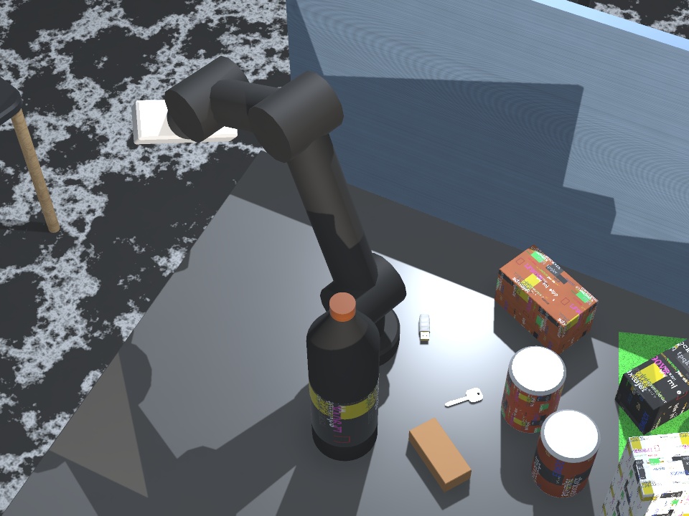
> Depth reading at the plug located at (424, 327)?
~174 cm.
> What is the depth value of the box located at (545, 299)?
~168 cm.
> Let me know the depth of the surface at (338, 413).
~152 cm.
> How far is the surface at (199, 217) to the plug located at (424, 327)?
~140 cm.
> Does the block located at (439, 454) lie farther from the camera than the surface at (650, 13)?
No.
> Q: distance between the box located at (545, 299) and the can located at (565, 453)?
~25 cm.
> Work out how far the can located at (565, 453) is from the camera's viewpoint.
~151 cm.
> Does the surface at (616, 499) appear closer to the camera than the surface at (199, 217) in this picture?
Yes.
